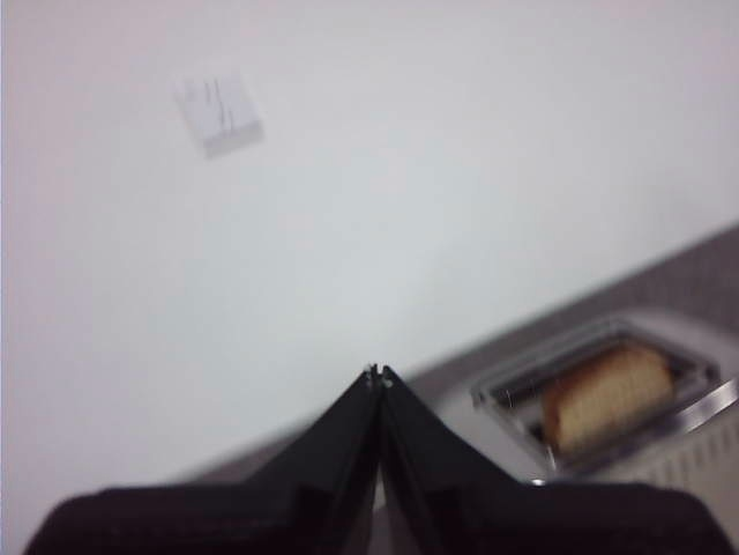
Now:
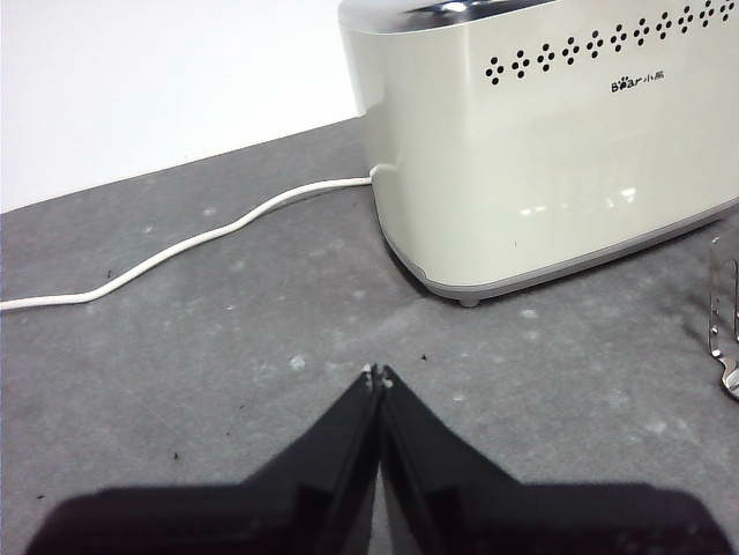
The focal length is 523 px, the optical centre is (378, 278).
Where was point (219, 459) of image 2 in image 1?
out of view
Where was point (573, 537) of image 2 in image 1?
on the gripper
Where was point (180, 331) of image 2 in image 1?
out of view
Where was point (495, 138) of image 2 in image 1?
out of view
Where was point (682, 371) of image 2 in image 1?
out of view
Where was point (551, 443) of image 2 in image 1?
out of view
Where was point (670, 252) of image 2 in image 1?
out of view
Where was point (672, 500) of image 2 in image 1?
on the gripper
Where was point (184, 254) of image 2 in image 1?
out of view
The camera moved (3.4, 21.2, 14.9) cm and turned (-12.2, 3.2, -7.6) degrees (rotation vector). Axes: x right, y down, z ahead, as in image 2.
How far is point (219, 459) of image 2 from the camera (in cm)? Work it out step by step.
In image 1: out of view, so can't triangulate
Depth: about 27.7 cm
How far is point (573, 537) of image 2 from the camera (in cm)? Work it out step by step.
In image 1: it moves with the camera, so can't triangulate
Depth: about 5.2 cm
